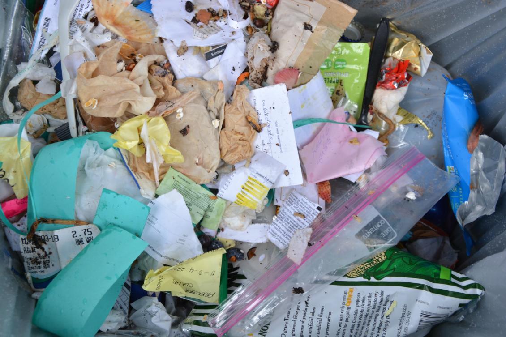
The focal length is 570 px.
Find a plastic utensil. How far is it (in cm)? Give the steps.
Position in the image: (374, 66)
Endpoints: (361, 124), (385, 18)
Apparent size = sqrt((385 - 361)^2 + (124 - 18)^2) = 109 px
True size ≈ 11.9 cm
Depth = focal length * true size / apparent size = 570 * 11.9 / 109 = 62.2 cm
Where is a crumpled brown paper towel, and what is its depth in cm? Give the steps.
Position in the image: (116, 85)
Endpoints: (78, 84), (150, 85)
Apparent size = sqrt((150 - 78)^2 + (85 - 84)^2) = 72 px
True size ≈ 6.5 cm
Depth = focal length * true size / apparent size = 570 * 6.5 / 72 = 51.5 cm
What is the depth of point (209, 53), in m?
0.573
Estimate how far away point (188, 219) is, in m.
0.544
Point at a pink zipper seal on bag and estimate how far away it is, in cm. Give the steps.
Position in the image: (318, 231)
Endpoints: (213, 328), (417, 150)
Apparent size = sqrt((417 - 213)^2 + (328 - 150)^2) = 271 px
True size ≈ 26.4 cm
Depth = focal length * true size / apparent size = 570 * 26.4 / 271 = 55.5 cm
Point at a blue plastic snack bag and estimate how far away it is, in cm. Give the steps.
Position in the image: (459, 138)
Endpoints: (457, 79), (468, 252)
Apparent size = sqrt((468 - 457)^2 + (252 - 79)^2) = 173 px
True size ≈ 17.9 cm
Depth = focal length * true size / apparent size = 570 * 17.9 / 173 = 59.0 cm
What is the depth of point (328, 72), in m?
0.626
